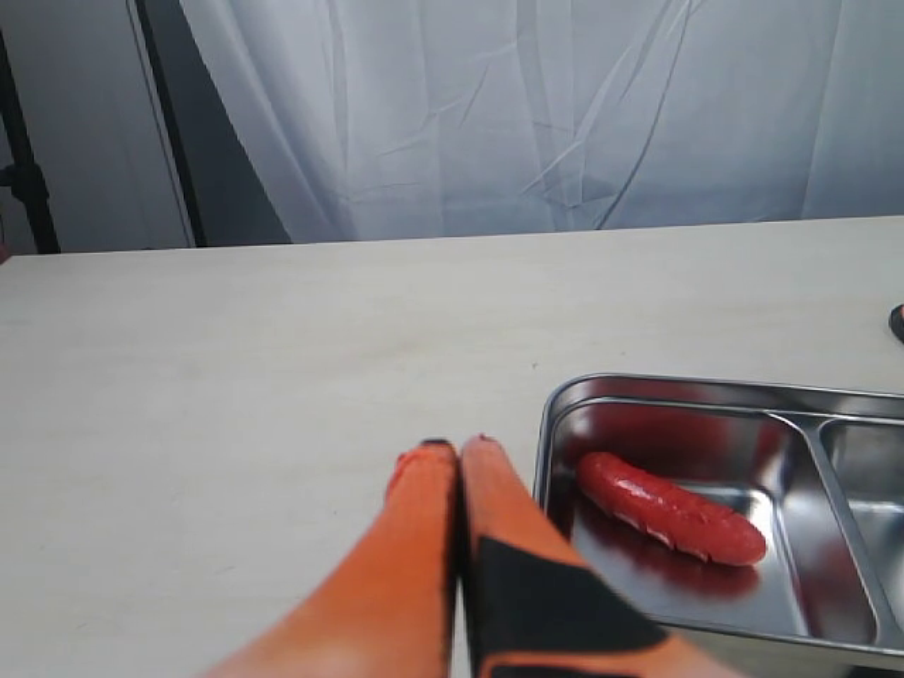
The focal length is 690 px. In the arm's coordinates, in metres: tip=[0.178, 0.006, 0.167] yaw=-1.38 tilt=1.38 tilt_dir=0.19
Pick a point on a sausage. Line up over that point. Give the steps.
Sausage: pixel (695, 526)
Spot straight below the gripper: below the picture
Offset right in the picture: about 0.117 m
Offset up in the picture: about 0.147 m
Picture right, in the arm's axes = (cos(yaw), sin(yaw)) = (cos(-1.38), sin(-1.38)) = (0.190, -0.982)
Picture up, in the arm's axes = (-sin(yaw), cos(yaw)) = (0.982, 0.190)
Move = offset right * picture right + offset up * picture up = 0.117 * (0.190, -0.982) + 0.147 * (0.982, 0.190) = (0.167, -0.087) m
Target = tip + move = (0.178, 0.006) + (0.167, -0.087) = (0.345, -0.081) m
Distance to move = sqrt(0.167^2 + (-0.087)^2) = 0.188 m
Lined up before moving (within 0.02 m)? 0.188 >= 0.02, so no
